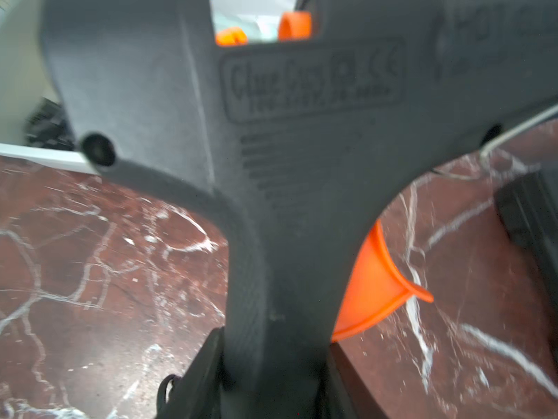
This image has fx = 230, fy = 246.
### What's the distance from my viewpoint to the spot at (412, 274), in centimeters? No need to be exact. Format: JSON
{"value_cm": 28}

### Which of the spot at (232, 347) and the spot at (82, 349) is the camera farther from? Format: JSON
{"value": "spot at (82, 349)"}

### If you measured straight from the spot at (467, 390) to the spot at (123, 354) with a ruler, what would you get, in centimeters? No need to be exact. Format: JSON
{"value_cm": 36}

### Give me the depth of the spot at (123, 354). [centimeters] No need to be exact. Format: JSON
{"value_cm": 25}

